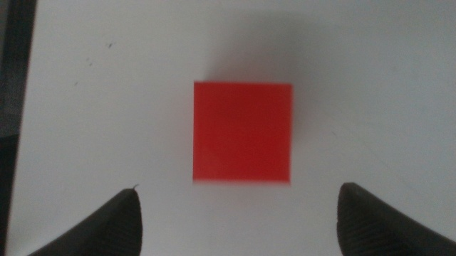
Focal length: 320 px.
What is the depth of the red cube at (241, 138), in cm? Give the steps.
Real span: about 4.9 cm
Edges: (240, 180), (243, 82)
Span in pixels = sqrt((243 - 240)^2 + (180 - 82)^2) = 98 px
Distance from the camera = focal length * real span / span in pixels = 320 * 4.9 / 98 = 16.0 cm
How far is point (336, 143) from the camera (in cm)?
21.4
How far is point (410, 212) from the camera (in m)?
0.219
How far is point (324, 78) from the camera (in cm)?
21.0
